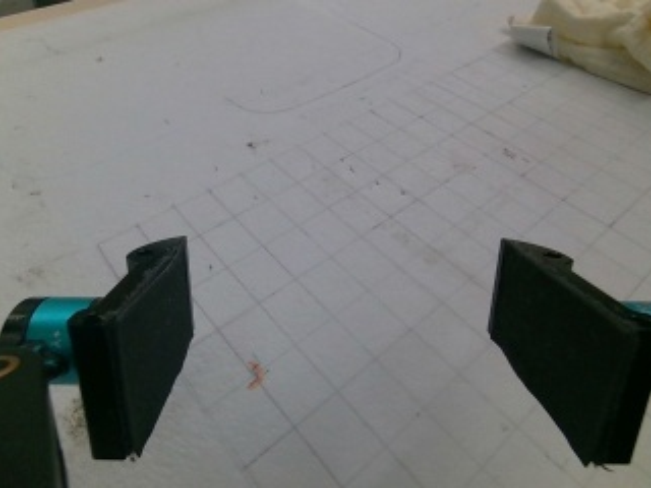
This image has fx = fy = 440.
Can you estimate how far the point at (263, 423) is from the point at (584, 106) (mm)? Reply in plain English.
The point at (263, 423) lies at a distance from the point at (584, 106) of about 286 millimetres.
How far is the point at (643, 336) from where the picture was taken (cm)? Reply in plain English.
The camera sees the point at (643, 336) at a depth of 6.7 centimetres.
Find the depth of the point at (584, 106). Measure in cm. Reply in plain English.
The estimated depth of the point at (584, 106) from the camera is 29.8 centimetres.
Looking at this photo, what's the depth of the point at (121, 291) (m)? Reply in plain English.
The estimated depth of the point at (121, 291) from the camera is 0.073 metres.
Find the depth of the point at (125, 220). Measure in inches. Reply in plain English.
The distance between the lens and the point at (125, 220) is 8.2 inches.
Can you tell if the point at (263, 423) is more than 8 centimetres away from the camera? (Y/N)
Y
